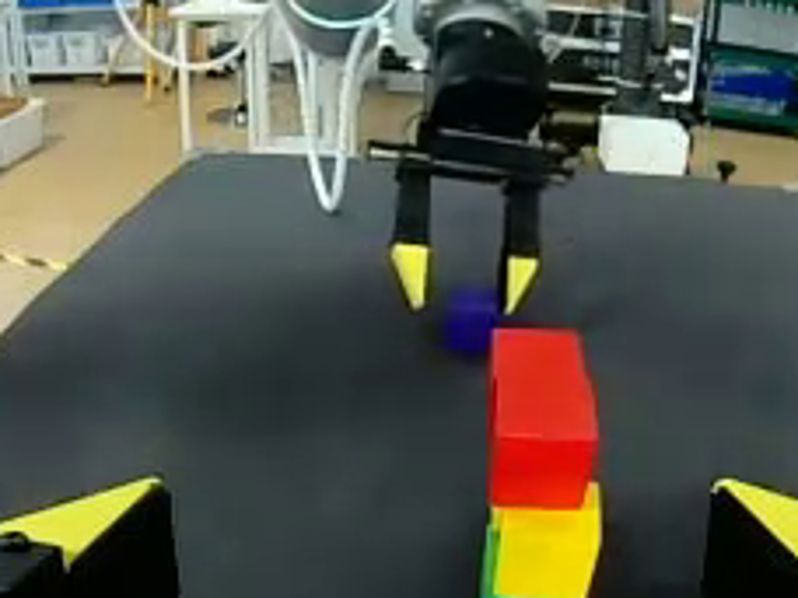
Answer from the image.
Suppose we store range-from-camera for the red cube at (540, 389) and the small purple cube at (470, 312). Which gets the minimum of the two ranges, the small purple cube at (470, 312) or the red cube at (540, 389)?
the red cube
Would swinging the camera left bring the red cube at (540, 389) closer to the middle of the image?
no
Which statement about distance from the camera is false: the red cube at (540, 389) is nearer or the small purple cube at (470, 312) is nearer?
the small purple cube is nearer
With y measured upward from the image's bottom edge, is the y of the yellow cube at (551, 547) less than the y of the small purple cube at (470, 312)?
yes
